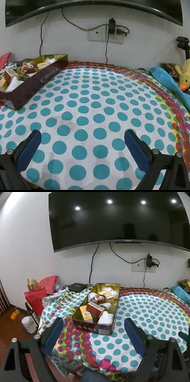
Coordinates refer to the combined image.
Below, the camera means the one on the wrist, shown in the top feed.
Which one is farther, camera-wise: the tin @ (44, 79) or the point at (45, 63)?
the point at (45, 63)
From where the camera sits, does the point at (36, 116) lie nearer than the point at (81, 83)?
yes
Judging by depth only, is the point at (97, 104) nearer to the viewer than the point at (36, 33)?
yes
